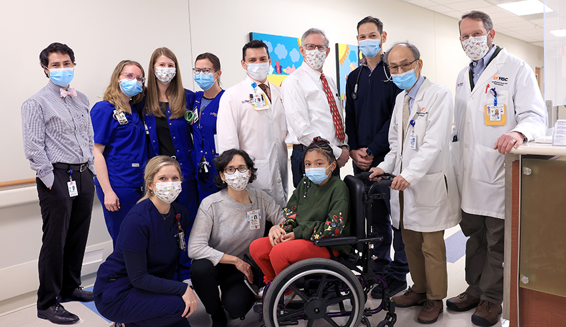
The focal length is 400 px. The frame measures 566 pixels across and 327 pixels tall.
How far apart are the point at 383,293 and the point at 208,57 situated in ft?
6.53

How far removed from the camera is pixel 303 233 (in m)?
2.11

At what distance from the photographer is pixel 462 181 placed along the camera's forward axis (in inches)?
94.0

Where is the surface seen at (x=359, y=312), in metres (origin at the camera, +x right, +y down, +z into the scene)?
(0.39, 0.75, 2.00)

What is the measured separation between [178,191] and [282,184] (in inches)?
33.0

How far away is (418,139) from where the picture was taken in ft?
7.50

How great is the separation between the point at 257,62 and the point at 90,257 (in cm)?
204

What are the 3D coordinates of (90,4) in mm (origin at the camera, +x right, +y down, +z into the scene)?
(-1484, -1222, 3045)

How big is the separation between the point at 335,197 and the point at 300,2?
336cm

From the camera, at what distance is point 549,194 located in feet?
5.73

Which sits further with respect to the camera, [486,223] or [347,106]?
[347,106]

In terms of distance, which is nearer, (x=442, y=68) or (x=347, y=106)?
(x=347, y=106)

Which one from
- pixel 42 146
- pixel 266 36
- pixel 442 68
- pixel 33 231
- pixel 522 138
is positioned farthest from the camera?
pixel 442 68

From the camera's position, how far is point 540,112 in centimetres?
213

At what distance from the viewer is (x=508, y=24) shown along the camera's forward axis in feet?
29.0

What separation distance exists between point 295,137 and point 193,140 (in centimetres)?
78

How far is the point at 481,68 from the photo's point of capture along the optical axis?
92.4 inches

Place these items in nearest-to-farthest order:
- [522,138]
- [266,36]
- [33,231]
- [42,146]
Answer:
[522,138]
[42,146]
[33,231]
[266,36]

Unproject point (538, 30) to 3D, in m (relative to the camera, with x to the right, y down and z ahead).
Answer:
(6.33, -3.31, 9.82)

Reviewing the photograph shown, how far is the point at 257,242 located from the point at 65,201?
1.33 metres

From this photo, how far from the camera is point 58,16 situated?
9.51 feet

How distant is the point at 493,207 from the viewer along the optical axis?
2.22m

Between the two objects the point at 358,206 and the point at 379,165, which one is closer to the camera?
the point at 358,206
